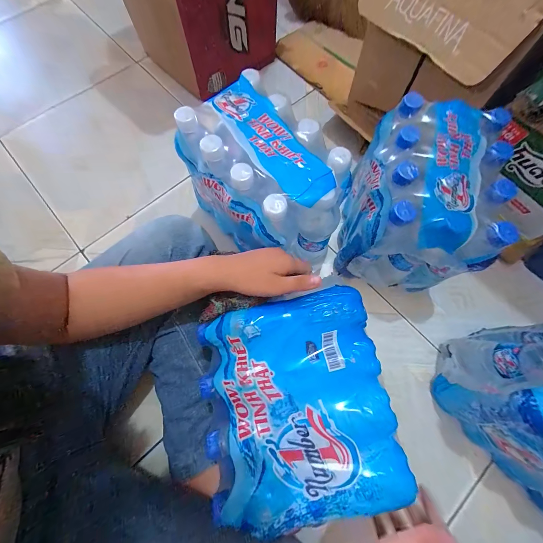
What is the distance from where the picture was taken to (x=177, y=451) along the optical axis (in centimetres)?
37.4

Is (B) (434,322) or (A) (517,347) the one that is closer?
(A) (517,347)

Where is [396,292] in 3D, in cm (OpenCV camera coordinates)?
(24.3, 4.1, 48.7)

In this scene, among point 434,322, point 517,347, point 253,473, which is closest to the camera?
point 253,473

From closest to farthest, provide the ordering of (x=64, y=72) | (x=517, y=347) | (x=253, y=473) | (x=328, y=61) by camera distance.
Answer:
(x=253, y=473), (x=517, y=347), (x=328, y=61), (x=64, y=72)

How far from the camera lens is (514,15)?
0.338m

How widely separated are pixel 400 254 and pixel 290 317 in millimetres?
197

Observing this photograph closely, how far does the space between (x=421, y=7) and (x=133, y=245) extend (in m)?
0.591

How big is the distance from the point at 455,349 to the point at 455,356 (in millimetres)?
12

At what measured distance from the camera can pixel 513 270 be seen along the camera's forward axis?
19.70 inches

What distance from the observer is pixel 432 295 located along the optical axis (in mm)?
488

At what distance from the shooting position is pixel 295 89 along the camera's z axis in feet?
2.139

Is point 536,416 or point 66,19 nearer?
point 536,416

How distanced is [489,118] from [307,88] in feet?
1.498

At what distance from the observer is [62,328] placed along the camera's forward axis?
0.995 feet

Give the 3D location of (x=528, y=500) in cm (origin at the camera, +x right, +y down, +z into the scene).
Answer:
(39.7, 35.4, 38.6)

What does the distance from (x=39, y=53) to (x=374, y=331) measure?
4.915 ft

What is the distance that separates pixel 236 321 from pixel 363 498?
9.13 inches

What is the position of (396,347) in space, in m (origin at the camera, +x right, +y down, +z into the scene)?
(0.238, 0.144, 0.475)

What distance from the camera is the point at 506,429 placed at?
33.3cm

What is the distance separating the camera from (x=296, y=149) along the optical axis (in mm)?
334

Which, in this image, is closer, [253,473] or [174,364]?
[253,473]

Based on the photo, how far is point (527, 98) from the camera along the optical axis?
1.307 feet
